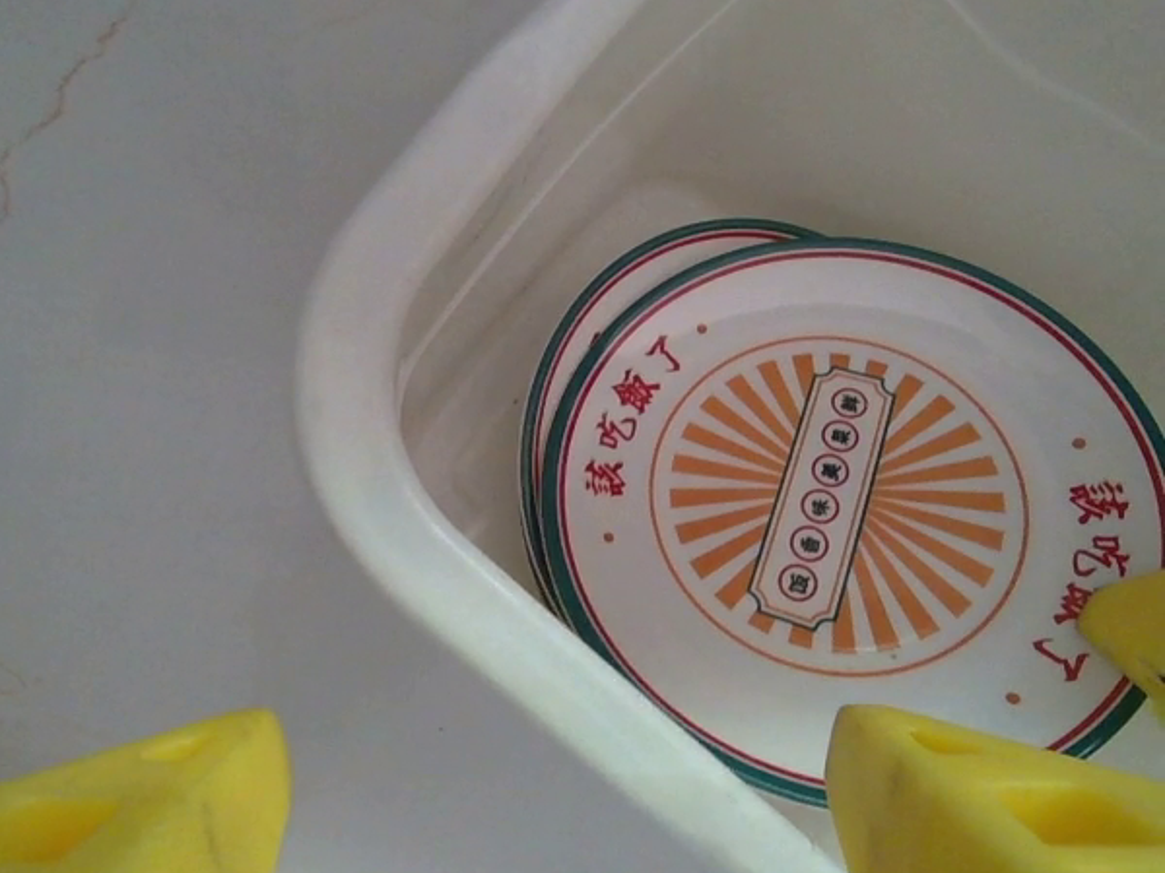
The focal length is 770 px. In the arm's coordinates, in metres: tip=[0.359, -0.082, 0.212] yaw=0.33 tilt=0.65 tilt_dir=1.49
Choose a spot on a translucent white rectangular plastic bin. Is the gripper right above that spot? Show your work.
Translucent white rectangular plastic bin: at (985, 132)
Going straight down, the gripper lands at: (524, 721)
Error right in the picture: about 0.145 m
Error up in the picture: about 0.140 m
Picture right, in the arm's axes = (cos(yaw), sin(yaw)) = (cos(0.33), sin(0.33)) = (0.946, 0.324)
Picture up, in the arm's axes = (-sin(yaw), cos(yaw)) = (-0.324, 0.946)
Move = error right * picture right + error up * picture up = 0.145 * (0.946, 0.324) + 0.140 * (-0.324, 0.946) = (0.092, 0.179) m
New position = tip + move = (0.359, -0.082) + (0.092, 0.179) = (0.451, 0.097) m
Length of the move = sqrt(0.092^2 + 0.179^2) = 0.201 m
Lined up (within 0.02 m)? 0.201 >= 0.02, so no
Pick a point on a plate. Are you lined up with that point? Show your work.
Plate: at (868, 482)
Going straight down, the gripper lands at: (524, 721)
Error right in the picture: about 0.138 m
Error up in the picture: about 0.047 m
Picture right, in the arm's axes = (cos(yaw), sin(yaw)) = (cos(0.33), sin(0.33)) = (0.946, 0.324)
Picture up, in the arm's axes = (-sin(yaw), cos(yaw)) = (-0.324, 0.946)
Move = error right * picture right + error up * picture up = 0.138 * (0.946, 0.324) + 0.047 * (-0.324, 0.946) = (0.115, 0.089) m
New position = tip + move = (0.359, -0.082) + (0.115, 0.089) = (0.474, 0.007) m
Length of the move = sqrt(0.115^2 + 0.089^2) = 0.145 m
Lined up (within 0.02 m)? 0.145 >= 0.02, so no
